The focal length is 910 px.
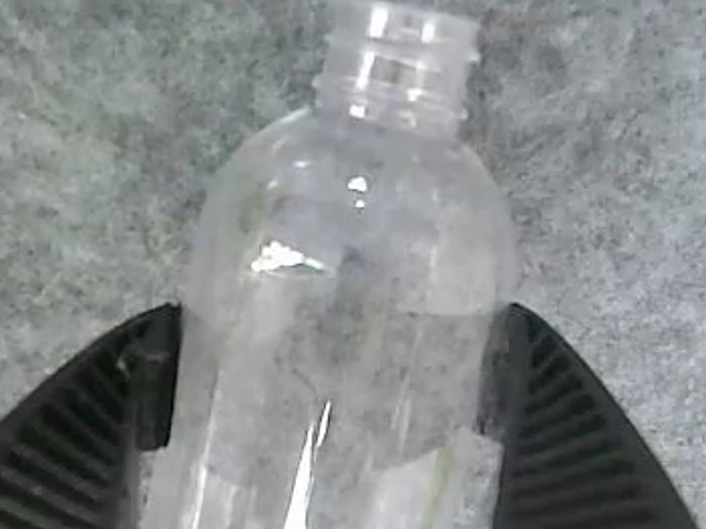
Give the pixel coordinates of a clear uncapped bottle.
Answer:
(342, 310)

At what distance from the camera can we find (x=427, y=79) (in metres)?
0.131

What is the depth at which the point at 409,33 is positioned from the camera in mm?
132

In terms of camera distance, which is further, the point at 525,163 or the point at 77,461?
the point at 525,163

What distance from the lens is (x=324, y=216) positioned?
0.428 feet

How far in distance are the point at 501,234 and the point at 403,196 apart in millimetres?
23

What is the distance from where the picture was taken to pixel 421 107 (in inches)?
5.15

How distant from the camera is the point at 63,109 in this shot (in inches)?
5.05

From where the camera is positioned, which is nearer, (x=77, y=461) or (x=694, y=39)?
(x=77, y=461)

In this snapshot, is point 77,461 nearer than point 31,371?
Yes

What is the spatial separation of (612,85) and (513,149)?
0.060 feet

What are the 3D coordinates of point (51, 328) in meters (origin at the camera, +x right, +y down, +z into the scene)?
(-0.046, 0.010, 0.139)

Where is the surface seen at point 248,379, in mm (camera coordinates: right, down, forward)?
(-15, 17, 135)

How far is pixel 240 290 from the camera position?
132mm

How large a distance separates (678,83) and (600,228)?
0.026m

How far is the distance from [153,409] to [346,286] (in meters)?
0.034

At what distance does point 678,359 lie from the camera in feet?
0.537

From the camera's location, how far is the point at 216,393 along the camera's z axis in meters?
0.135
